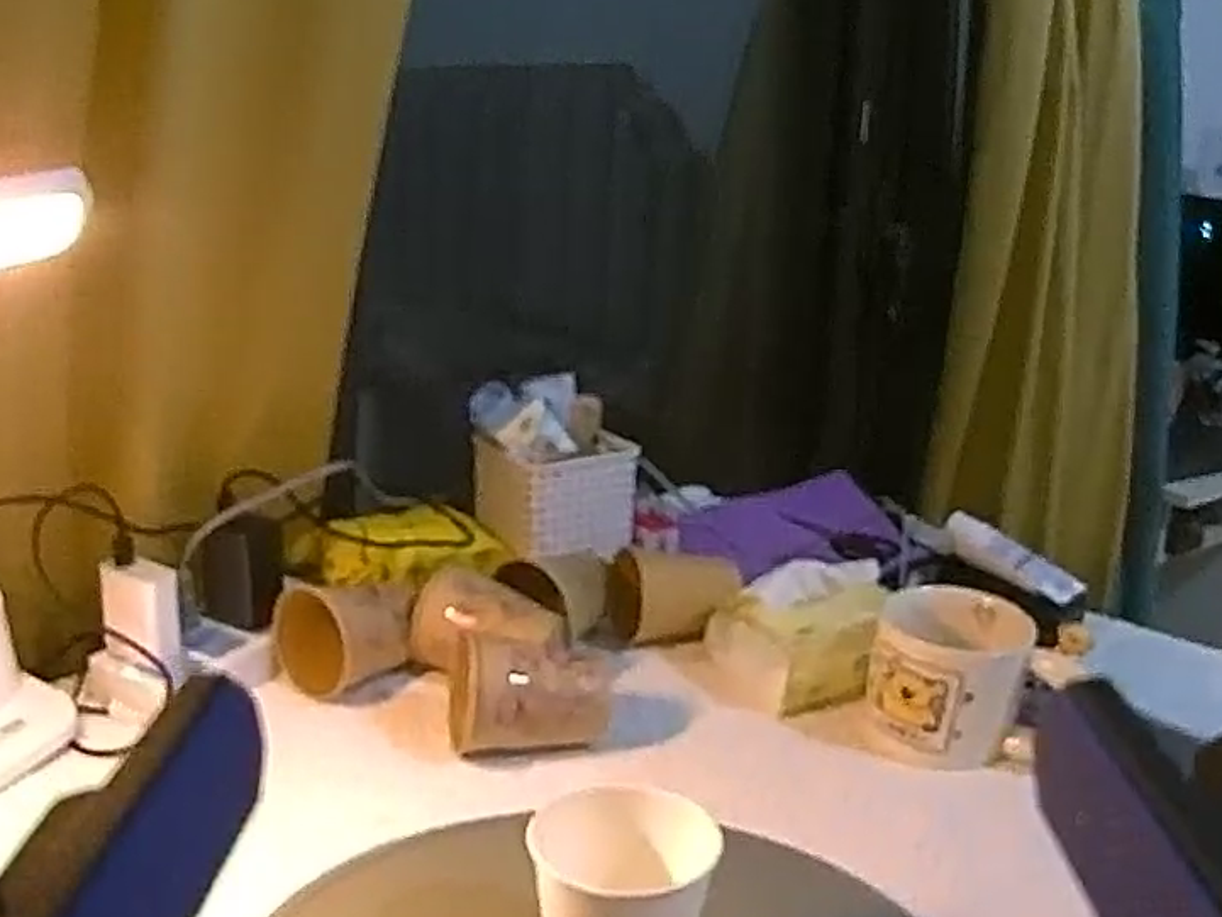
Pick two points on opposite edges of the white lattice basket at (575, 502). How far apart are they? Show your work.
Actual span: about 12.1 cm
Edges: (475, 496), (634, 494)
Apparent span = sqrt((634 - 475)^2 + (496 - 494)^2) = 159 px
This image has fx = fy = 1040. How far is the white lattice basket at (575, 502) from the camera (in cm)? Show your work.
Depth = focal length * actual span / apparent span = 1040 * 12.1 / 159 = 79.1 cm
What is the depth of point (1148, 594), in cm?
130.9
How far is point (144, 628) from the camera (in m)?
0.547
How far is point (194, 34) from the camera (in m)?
0.517
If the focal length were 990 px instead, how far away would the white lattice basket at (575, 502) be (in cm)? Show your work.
Depth = focal length * actual span / apparent span = 990 * 12.1 / 159 = 75.3 cm
